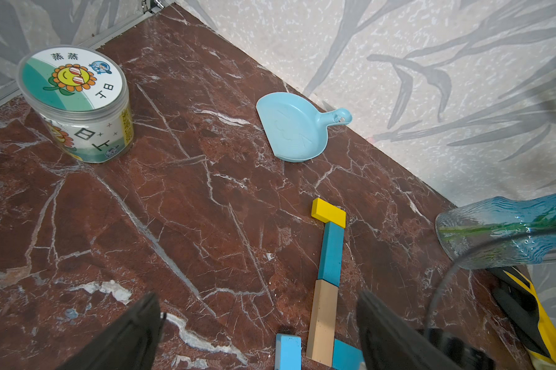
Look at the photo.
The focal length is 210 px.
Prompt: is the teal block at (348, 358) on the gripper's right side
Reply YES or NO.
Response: YES.

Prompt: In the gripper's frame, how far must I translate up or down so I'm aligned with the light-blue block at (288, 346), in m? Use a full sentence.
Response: The up/down offset of the light-blue block at (288, 346) from the tool axis, in the gripper's own frame, is 0.185 meters down.

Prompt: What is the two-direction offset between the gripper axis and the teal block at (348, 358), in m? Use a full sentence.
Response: The alignment correction needed for the teal block at (348, 358) in the gripper's own frame is 0.119 meters right and 0.223 meters down.

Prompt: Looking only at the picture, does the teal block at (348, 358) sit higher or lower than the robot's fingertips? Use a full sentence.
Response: In the picture, the teal block at (348, 358) appears lower than the robot's fingertips.

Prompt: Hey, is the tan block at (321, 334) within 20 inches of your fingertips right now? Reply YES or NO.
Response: YES.

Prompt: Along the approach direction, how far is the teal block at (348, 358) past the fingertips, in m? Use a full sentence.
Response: In the gripper's forward direction, the gap from the tips to the teal block at (348, 358) measures 0.084 meters.

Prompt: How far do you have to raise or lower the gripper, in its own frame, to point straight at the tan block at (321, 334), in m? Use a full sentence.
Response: The TCP, moving up or down in the tool frame to center on the tan block at (321, 334), needs to go 0.195 meters down.

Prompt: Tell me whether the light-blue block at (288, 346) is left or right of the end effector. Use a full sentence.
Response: Aligning the TCP with the light-blue block at (288, 346) requires a shift to the right.

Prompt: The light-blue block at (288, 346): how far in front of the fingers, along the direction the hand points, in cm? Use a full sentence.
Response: Along the tool axis, the light-blue block at (288, 346) sits beyond the tool tip by 7.8 centimeters.

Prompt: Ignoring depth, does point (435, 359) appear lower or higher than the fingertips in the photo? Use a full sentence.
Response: In the photo, point (435, 359) appears lower than the fingertips.

